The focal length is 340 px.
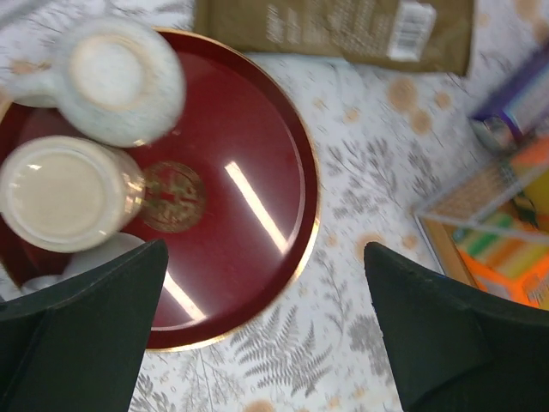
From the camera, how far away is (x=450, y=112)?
400 millimetres

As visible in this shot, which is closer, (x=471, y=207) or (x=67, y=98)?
(x=67, y=98)

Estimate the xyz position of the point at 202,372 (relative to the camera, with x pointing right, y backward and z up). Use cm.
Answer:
(-7.3, -37.1, -18.1)

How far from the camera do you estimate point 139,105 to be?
0.240 metres

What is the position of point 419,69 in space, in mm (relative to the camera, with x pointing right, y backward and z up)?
(151, -333, 139)

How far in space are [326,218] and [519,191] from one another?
233 millimetres

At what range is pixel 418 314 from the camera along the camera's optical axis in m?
0.098

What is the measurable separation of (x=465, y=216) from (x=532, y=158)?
0.317ft

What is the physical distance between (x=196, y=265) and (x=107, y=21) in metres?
0.227

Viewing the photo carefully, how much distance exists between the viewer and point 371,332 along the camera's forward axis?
41.6 centimetres

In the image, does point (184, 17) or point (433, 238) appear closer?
point (184, 17)

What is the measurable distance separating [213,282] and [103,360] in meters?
0.266

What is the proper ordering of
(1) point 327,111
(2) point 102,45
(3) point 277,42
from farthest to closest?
(1) point 327,111 → (3) point 277,42 → (2) point 102,45

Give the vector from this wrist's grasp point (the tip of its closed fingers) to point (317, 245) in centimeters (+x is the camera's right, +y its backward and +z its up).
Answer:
(5.8, -23.4, -2.3)

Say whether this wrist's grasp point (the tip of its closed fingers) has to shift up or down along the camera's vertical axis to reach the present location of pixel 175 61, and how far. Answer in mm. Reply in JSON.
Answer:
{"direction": "up", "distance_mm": 130}

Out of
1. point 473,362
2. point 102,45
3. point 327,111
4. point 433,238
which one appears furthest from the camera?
point 433,238

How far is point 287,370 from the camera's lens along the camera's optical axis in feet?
1.299

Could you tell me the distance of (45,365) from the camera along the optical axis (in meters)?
0.070

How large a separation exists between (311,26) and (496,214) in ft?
1.002

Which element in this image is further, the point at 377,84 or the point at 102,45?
the point at 377,84

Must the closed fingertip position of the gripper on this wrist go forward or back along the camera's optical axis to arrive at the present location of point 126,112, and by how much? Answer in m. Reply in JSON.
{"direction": "forward", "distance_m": 0.089}

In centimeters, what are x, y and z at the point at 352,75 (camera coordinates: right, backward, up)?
(9.3, -36.5, 14.6)

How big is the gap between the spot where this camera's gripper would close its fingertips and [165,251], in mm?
45

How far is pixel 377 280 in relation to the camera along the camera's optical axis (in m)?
0.133

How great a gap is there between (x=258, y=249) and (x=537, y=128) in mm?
345

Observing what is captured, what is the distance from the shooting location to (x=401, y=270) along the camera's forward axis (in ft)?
0.360

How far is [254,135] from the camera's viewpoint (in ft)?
1.141
